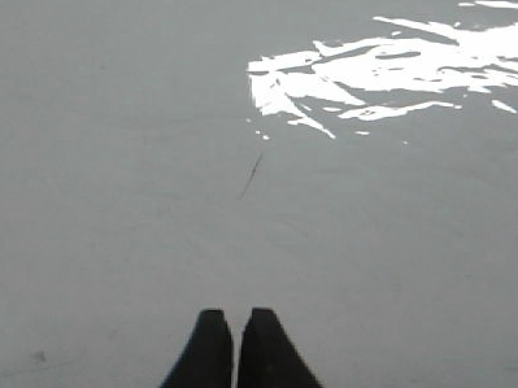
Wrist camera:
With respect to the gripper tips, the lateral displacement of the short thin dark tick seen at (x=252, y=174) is 0.7 centimeters to the right.
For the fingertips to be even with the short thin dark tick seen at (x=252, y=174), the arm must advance 9.8 centimeters.
